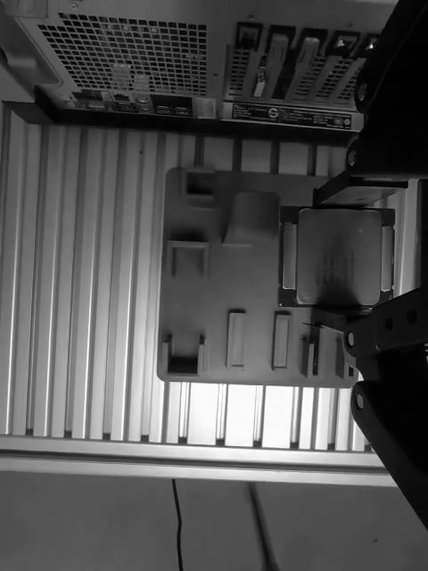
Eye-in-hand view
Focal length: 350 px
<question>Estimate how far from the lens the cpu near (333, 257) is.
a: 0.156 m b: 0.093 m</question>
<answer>a</answer>
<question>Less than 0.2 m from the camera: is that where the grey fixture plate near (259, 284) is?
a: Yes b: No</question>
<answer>b</answer>
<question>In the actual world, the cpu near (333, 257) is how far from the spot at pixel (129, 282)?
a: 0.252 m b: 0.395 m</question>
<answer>a</answer>
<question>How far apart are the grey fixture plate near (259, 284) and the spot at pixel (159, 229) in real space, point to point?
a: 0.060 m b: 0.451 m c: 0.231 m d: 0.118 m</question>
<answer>d</answer>
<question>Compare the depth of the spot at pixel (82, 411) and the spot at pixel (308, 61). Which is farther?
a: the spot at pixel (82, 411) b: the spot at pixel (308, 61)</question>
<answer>a</answer>
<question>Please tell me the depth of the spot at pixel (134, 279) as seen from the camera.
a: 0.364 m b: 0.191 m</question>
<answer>a</answer>
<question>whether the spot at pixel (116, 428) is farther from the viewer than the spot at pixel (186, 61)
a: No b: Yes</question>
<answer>b</answer>
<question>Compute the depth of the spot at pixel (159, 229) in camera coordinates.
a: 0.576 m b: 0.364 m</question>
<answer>b</answer>
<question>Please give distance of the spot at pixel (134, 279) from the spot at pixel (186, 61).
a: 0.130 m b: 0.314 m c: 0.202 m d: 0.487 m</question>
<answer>c</answer>
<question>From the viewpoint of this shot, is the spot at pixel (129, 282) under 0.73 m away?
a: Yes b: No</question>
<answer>a</answer>
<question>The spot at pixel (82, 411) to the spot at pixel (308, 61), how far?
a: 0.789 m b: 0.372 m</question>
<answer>b</answer>
